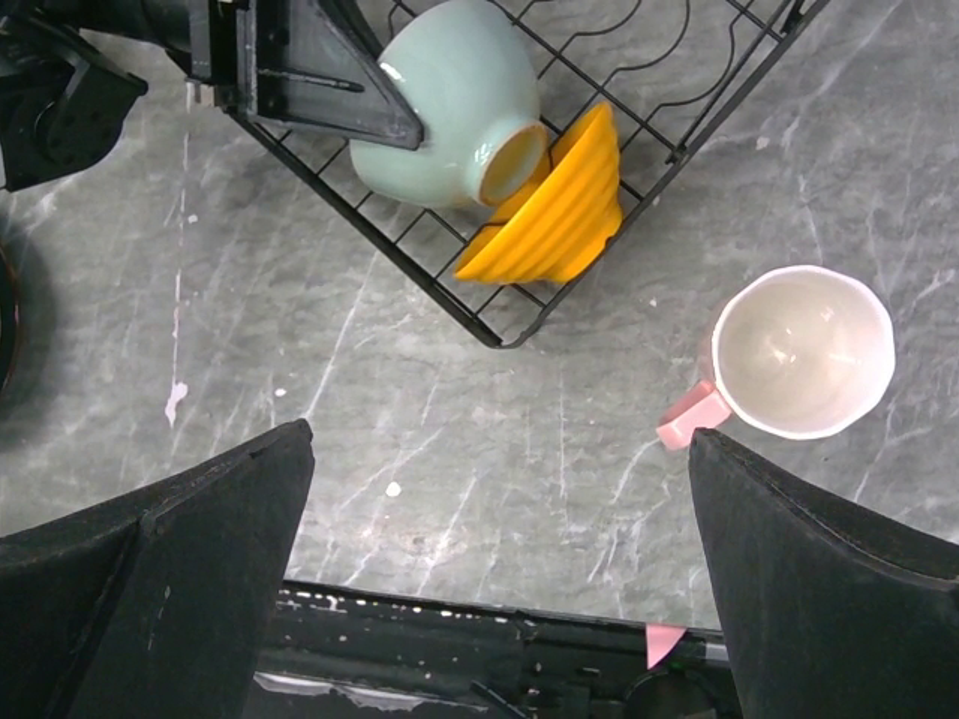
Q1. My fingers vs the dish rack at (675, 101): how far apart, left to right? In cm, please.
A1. That's 10.4 centimeters right.

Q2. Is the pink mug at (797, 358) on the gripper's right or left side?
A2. It's right for the pink mug at (797, 358).

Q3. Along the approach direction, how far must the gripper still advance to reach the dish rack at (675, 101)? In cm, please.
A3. About 31.7 centimeters.

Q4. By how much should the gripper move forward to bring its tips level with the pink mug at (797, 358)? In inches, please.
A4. 5.1 inches along the approach axis.

